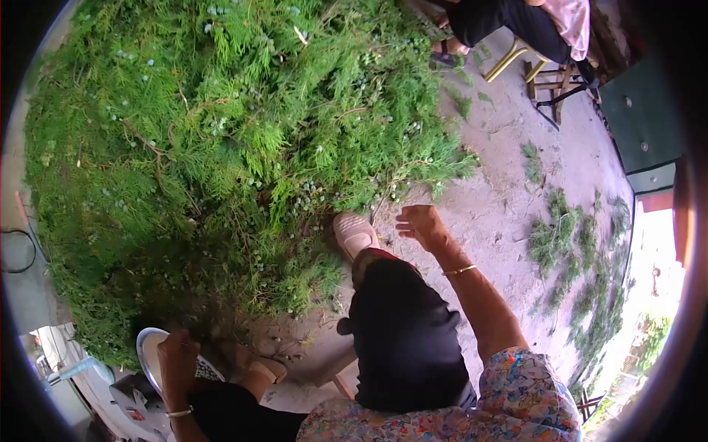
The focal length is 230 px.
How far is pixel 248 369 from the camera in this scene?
0.494 metres

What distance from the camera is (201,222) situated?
0.586m

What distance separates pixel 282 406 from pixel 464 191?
38.39 inches

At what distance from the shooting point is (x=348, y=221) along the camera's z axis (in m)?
0.584

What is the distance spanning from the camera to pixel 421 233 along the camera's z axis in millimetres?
402

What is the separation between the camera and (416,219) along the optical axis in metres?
0.427

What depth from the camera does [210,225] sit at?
58.8 cm

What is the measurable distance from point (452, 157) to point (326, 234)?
0.450m

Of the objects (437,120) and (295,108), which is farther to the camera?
(437,120)

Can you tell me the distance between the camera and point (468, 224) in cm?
63.0

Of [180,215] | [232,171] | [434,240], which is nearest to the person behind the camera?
[434,240]

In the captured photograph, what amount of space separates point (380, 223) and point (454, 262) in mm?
296

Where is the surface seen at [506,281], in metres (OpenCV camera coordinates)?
(0.563, 0.242, 0.615)

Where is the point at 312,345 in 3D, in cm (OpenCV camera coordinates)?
(-9.8, 40.8, 60.3)

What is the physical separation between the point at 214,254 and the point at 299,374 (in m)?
0.471

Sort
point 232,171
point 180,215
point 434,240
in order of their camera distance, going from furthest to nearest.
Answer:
point 180,215 → point 232,171 → point 434,240

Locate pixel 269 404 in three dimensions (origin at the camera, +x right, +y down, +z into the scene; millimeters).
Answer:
(-273, 697, 565)

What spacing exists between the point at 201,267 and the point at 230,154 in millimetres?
387

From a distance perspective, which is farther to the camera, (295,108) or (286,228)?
(286,228)

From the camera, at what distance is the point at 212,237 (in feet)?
1.946

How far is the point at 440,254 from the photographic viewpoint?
376 mm

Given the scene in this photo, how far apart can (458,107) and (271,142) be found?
24.55 inches
